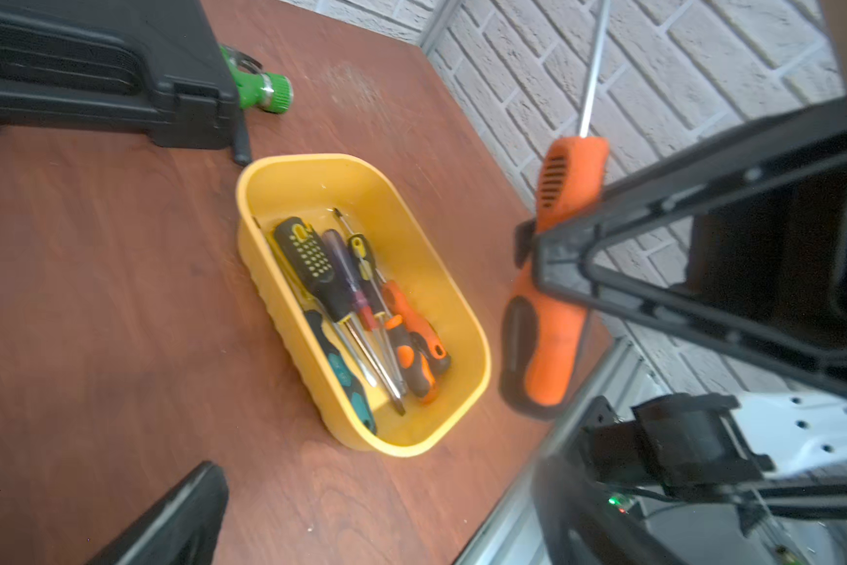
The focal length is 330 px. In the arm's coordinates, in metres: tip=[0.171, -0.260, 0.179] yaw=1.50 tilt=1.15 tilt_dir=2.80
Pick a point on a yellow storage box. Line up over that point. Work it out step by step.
Yellow storage box: pixel (288, 186)
Going straight down, the gripper lands at: (251, 500)
Gap right in the image ≈ -0.027 m (measured parallel to the ground, though from here the point appears right of the landing spot)
Gap up in the image ≈ 0.227 m
Image right, in the arm's axes = (cos(yaw), sin(yaw)) = (cos(1.50), sin(1.50)) = (0.071, 0.997)
Image up, in the arm's axes = (-sin(yaw), cos(yaw)) = (-0.997, 0.071)
Move = gap right * image right + gap up * image up = -0.027 * (0.071, 0.997) + 0.227 * (-0.997, 0.071) = (-0.228, -0.011) m
Goal = tip + move = (0.171, -0.260) + (-0.228, -0.011) = (-0.057, -0.271) m
Length of the move = sqrt((-0.228)^2 + (-0.011)^2) = 0.228 m
Already lined up (within 0.02 m)? 0.228 >= 0.02, so no
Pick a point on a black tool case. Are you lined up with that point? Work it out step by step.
Black tool case: pixel (85, 54)
Going straight down, the gripper lands at: (251, 500)
Gap right in the image ≈ -0.184 m
Gap up in the image ≈ 0.249 m
Image right, in the arm's axes = (cos(yaw), sin(yaw)) = (cos(1.50), sin(1.50)) = (0.071, 0.997)
Image up, in the arm's axes = (-sin(yaw), cos(yaw)) = (-0.997, 0.071)
Move = gap right * image right + gap up * image up = -0.184 * (0.071, 0.997) + 0.249 * (-0.997, 0.071) = (-0.261, -0.166) m
Goal = tip + move = (0.171, -0.260) + (-0.261, -0.166) = (-0.090, -0.426) m
Length of the move = sqrt((-0.261)^2 + (-0.166)^2) = 0.309 m
Lined up (within 0.02 m)? 0.309 >= 0.02, so no
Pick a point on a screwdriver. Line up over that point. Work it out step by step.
Screwdriver: pixel (300, 245)
Going straight down, the gripper lands at: (251, 500)
Gap right in the image ≈ -0.008 m (measured parallel to the ground, though from here the point appears right of the landing spot)
Gap up in the image ≈ 0.160 m
Image right, in the arm's axes = (cos(yaw), sin(yaw)) = (cos(1.50), sin(1.50)) = (0.071, 0.997)
Image up, in the arm's axes = (-sin(yaw), cos(yaw)) = (-0.997, 0.071)
Move = gap right * image right + gap up * image up = -0.008 * (0.071, 0.997) + 0.160 * (-0.997, 0.071) = (-0.160, 0.003) m
Goal = tip + move = (0.171, -0.260) + (-0.160, 0.003) = (0.011, -0.257) m
Length of the move = sqrt((-0.160)^2 + 0.003^2) = 0.160 m
Already lined up (within 0.02 m)? 0.160 >= 0.02, so no
